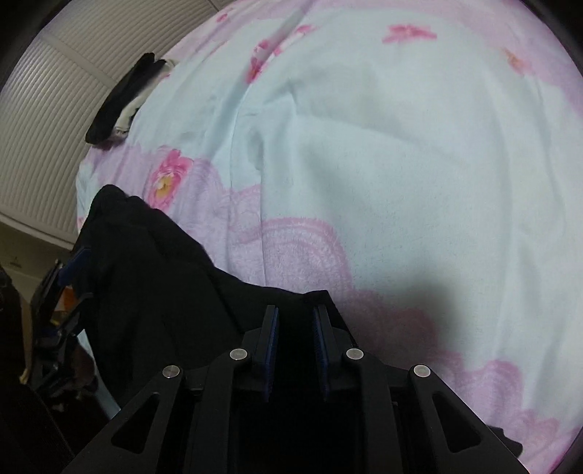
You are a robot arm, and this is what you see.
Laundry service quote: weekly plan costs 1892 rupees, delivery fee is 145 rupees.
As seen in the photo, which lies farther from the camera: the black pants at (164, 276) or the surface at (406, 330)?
black pants at (164, 276)
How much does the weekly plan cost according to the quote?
The weekly plan costs 1892 rupees.
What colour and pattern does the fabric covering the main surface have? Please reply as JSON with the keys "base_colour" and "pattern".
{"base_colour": "white", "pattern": "pink floral"}
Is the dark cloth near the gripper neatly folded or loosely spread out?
It is loosely spread out, with creases and uneven edges.
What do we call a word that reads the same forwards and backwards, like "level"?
A word like that is called a palindrome.
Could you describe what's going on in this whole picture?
A wrist or gripper camera looks down at a pale sheet with a pink floral pattern. A piece of black cloth lies rumpled across the lower left, with dark gripper fingers over it at the bottom. Another small dark item sits near the upper left edge of the sheet.
